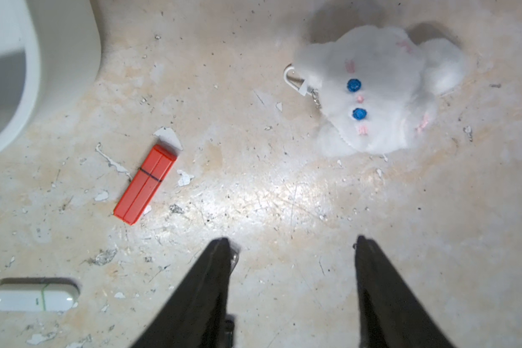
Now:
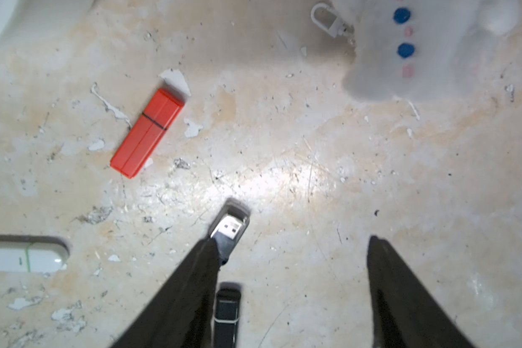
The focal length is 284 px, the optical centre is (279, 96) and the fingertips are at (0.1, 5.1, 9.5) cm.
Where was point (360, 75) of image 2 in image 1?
[325, 134]
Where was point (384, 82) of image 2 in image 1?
[345, 139]
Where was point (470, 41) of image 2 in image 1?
[413, 105]
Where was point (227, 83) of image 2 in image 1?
[214, 137]
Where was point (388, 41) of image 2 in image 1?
[344, 106]
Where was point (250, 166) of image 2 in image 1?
[237, 209]
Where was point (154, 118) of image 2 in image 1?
[150, 172]
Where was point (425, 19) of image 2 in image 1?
[373, 89]
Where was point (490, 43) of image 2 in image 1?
[433, 103]
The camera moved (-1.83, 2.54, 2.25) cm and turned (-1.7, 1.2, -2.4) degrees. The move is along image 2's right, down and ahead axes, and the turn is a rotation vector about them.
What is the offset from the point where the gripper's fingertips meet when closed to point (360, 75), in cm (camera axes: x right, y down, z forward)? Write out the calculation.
Same point in image 1: (325, 134)
Lens distortion: small, but non-square pixels can throw off triangulation
Depth by eye ≈ 14.1 cm
Right of the camera = (x − centre x) × depth ÷ focal length = (360 − 279) × 14.1 ÷ 284 = 4.0 cm
Down from the camera = (y − centre y) × depth ÷ focal length = (75 − 96) × 14.1 ÷ 284 = -1.0 cm
Offset = (right, down, depth) − fingertips = (4.0, -1.0, 14.1) − (0.1, 5.1, 9.5) = (3.9, -6.1, 4.6) cm
Between the fingers? no
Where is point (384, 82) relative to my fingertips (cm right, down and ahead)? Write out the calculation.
Same point in image 1: (345, 139)
Lens distortion: small, but non-square pixels can throw off triangulation
Depth by eye ≈ 13.8 cm
Right of the camera = (x − centre x) × depth ÷ focal length = (384 − 279) × 13.8 ÷ 284 = 5.1 cm
Down from the camera = (y − centre y) × depth ÷ focal length = (82 − 96) × 13.8 ÷ 284 = -0.7 cm
Offset = (right, down, depth) − fingertips = (5.1, -0.7, 13.8) − (0.1, 5.1, 9.5) = (5.0, -5.8, 4.3) cm
Between the fingers? no
